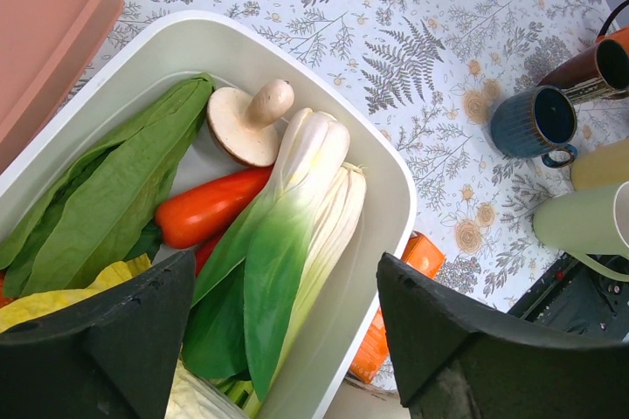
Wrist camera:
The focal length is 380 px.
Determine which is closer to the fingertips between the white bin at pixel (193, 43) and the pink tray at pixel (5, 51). The white bin is nearest.
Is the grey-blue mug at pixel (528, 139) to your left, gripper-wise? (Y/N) N.
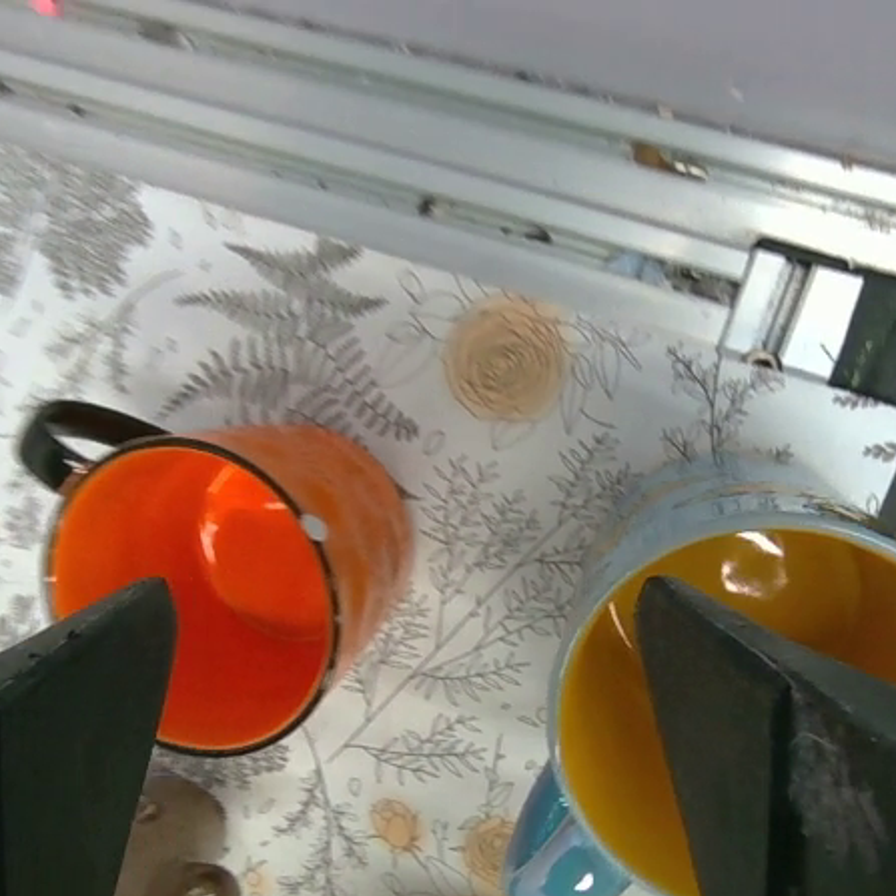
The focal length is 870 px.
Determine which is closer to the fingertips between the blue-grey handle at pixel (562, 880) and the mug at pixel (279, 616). The blue-grey handle is nearest.
